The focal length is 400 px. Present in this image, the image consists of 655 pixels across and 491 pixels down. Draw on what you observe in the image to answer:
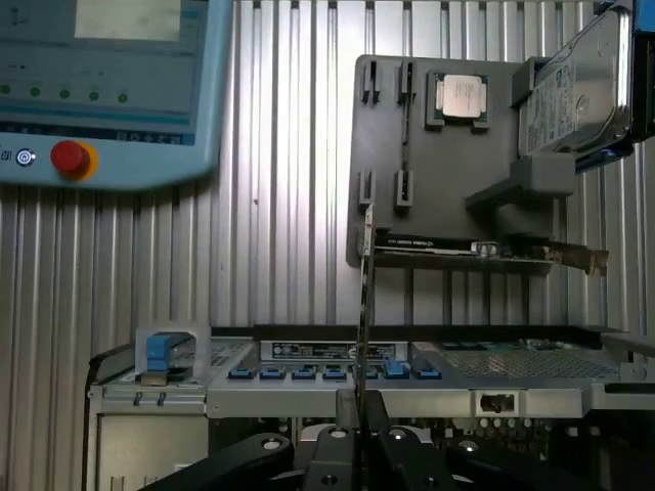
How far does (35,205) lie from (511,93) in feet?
1.651

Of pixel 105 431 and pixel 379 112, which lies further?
pixel 379 112

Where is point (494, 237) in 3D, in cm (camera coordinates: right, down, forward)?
(16.9, -1.3, 40.4)

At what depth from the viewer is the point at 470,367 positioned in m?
0.291

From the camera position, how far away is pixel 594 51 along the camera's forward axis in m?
0.289

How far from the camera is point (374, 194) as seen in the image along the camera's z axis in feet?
1.262

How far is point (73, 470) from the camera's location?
1.286 ft

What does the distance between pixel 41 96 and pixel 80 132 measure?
0.054 m

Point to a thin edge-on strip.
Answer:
[363,306]

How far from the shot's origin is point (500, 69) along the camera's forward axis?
412 millimetres

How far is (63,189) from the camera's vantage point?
1.363ft

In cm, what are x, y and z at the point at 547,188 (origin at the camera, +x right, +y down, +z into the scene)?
(14.8, -4.1, 26.8)

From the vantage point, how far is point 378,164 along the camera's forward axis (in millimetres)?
408

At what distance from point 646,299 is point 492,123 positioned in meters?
0.241

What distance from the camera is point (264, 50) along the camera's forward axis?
0.421 m

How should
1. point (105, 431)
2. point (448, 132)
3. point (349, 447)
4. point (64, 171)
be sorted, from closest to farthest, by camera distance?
point (349, 447) < point (105, 431) < point (64, 171) < point (448, 132)

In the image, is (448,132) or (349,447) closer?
(349,447)

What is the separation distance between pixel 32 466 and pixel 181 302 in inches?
8.43
